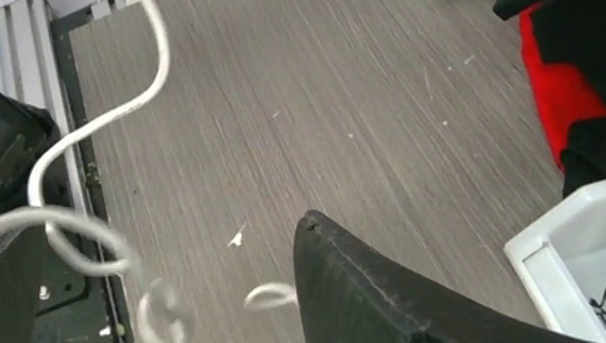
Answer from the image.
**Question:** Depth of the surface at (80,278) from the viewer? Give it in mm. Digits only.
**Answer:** 488

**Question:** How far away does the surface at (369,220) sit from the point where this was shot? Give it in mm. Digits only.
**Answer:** 492

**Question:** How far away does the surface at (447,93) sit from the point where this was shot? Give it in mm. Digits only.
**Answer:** 541

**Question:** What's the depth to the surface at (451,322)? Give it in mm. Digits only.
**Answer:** 85

